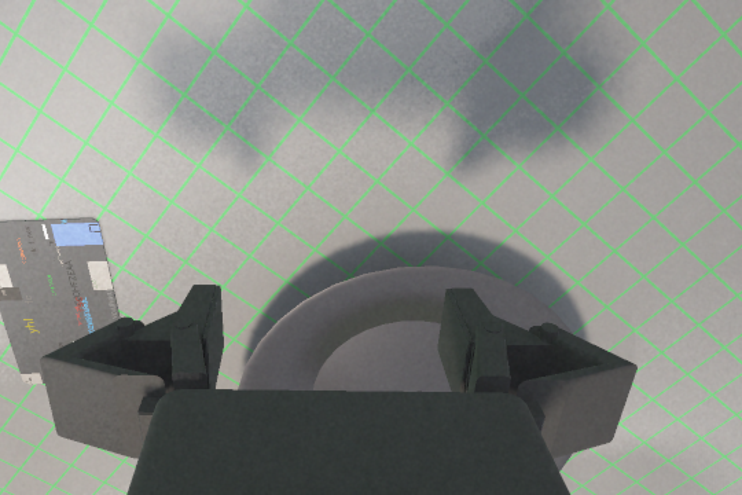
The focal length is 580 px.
Q1. Which would be closer to the fingertips, the spot at pixel (340, 15) or the spot at pixel (694, 164)? Answer in a sentence.
A1. My pick is the spot at pixel (340, 15).

Q2. distance left right from fingers to the card? (in inches) No need to be exact. Reply in plain English.
A2. 5 inches to the left to line up with the card.

Q3. Report the distance the card lies ahead of the fingertips along the gripper's heading. (in inches) No need to be exact. Tell me briefly.
A3. Something like 3 inches.

